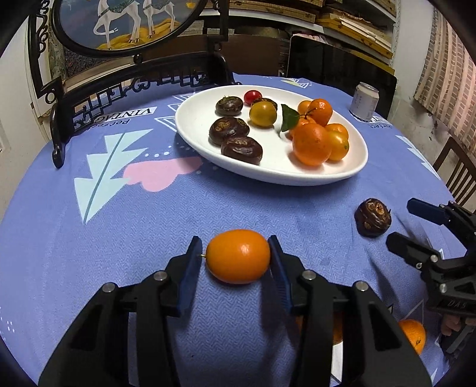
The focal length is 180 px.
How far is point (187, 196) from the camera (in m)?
0.163
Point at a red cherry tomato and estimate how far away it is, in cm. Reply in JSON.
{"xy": [253, 94], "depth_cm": 27.2}
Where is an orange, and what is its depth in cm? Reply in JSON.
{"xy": [238, 255], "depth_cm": 9.8}
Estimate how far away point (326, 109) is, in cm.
21.1
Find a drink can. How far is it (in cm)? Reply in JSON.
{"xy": [366, 96], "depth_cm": 29.8}
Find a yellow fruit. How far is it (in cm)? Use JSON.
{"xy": [263, 114], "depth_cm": 22.3}
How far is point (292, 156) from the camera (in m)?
0.201
